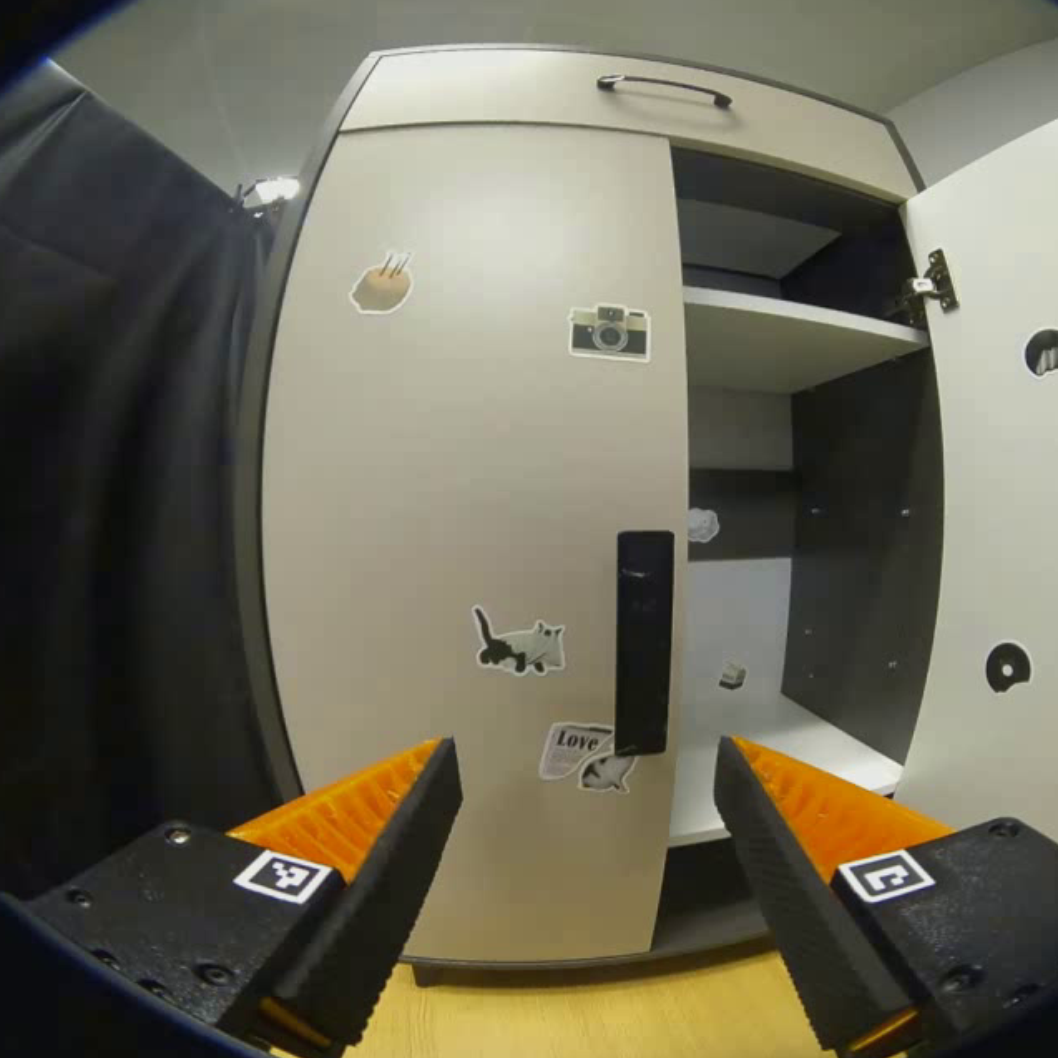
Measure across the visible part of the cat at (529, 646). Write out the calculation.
Physical size ≈ 4.9 cm
Opposite edges: (481, 637), (564, 654)
Apparent size = sqrt((564 - 481)^2 + (654 - 637)^2) = 85 px
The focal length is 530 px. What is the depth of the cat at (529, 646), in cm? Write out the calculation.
Depth = focal length * physical size / apparent size = 530 * 4.9 / 85 = 30.6 cm
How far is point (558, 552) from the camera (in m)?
0.295
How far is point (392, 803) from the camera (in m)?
0.104
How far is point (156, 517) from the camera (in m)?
0.672
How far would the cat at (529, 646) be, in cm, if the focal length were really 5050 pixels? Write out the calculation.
Depth = focal length * physical size / apparent size = 5050 * 4.9 / 85 = 291.1 cm
